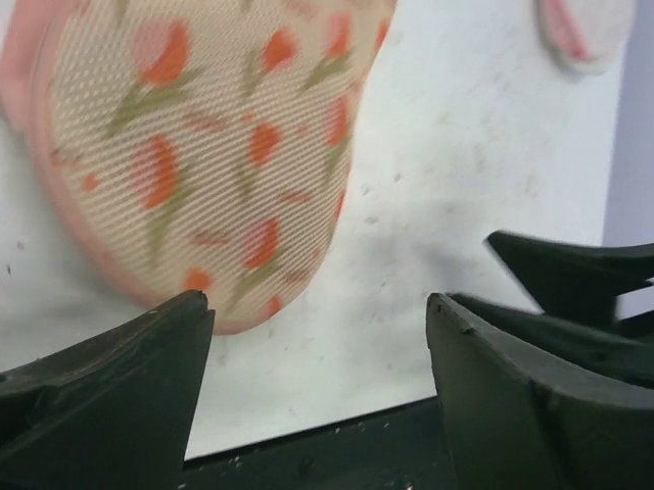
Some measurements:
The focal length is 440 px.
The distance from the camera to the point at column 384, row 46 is 33.6 centimeters.
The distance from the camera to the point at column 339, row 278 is 32.6 centimeters.
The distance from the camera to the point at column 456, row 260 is 42.1 centimeters.
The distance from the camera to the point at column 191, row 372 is 13.0 centimeters.
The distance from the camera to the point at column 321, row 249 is 26.3 centimeters.
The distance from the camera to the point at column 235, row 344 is 27.5 centimeters.
